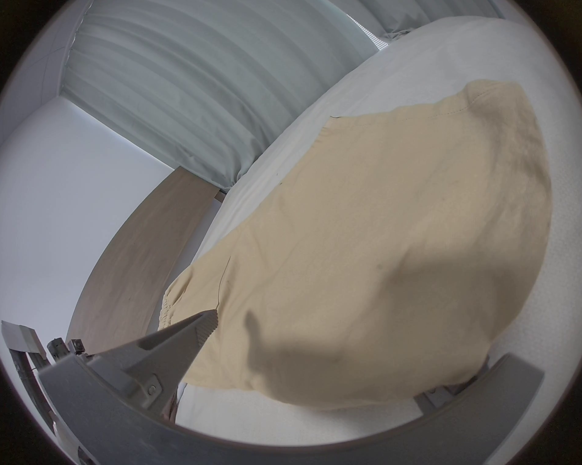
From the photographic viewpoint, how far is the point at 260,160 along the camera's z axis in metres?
0.831

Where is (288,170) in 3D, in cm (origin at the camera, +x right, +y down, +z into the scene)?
(-0.5, -11.9, 29.4)

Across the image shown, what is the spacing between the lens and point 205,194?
1.099m

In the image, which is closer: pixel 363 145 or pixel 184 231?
pixel 363 145

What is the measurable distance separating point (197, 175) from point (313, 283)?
136.3cm

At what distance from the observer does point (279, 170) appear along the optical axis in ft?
1.142

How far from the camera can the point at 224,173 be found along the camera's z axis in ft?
3.684

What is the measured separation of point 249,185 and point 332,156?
45.2 centimetres

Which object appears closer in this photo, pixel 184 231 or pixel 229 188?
pixel 184 231

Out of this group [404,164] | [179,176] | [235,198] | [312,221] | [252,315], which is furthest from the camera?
[179,176]

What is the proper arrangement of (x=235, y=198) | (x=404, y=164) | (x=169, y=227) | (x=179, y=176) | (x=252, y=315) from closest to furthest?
(x=404, y=164)
(x=252, y=315)
(x=235, y=198)
(x=169, y=227)
(x=179, y=176)

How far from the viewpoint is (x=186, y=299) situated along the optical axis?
0.708 ft

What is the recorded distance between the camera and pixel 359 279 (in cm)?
7.5

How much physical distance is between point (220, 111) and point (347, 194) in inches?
42.20

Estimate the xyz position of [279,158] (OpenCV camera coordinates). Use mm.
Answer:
(-32, -212, 429)

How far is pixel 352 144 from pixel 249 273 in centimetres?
18.2

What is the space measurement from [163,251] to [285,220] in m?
0.921

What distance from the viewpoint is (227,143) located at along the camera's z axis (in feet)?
3.107

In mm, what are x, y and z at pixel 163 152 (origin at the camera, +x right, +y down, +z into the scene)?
(-975, -617, 920)

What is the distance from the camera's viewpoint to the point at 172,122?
0.801 metres

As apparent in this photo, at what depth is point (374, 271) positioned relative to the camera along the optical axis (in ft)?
0.230

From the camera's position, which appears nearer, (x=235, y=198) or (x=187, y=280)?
(x=187, y=280)
